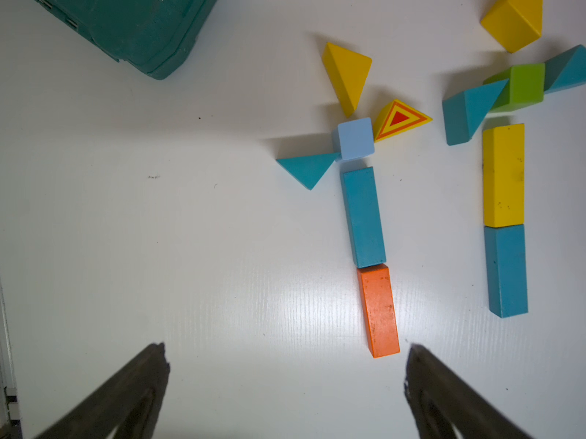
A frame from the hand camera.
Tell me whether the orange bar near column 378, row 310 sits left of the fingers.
no
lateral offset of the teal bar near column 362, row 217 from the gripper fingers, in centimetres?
7.4 cm right
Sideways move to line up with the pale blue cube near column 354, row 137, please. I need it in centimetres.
5.9 cm right
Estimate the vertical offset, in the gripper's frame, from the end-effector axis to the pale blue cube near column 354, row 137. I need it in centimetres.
5.1 cm up
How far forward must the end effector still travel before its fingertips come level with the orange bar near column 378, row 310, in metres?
0.122 m
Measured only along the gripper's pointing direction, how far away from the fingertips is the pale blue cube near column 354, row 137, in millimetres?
159 mm
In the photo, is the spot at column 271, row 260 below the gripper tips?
no
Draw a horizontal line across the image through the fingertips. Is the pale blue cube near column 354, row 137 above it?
yes
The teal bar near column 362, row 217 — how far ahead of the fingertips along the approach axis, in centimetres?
15.1 cm
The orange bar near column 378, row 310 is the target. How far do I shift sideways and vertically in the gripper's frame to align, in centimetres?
9.3 cm right, 10.3 cm down
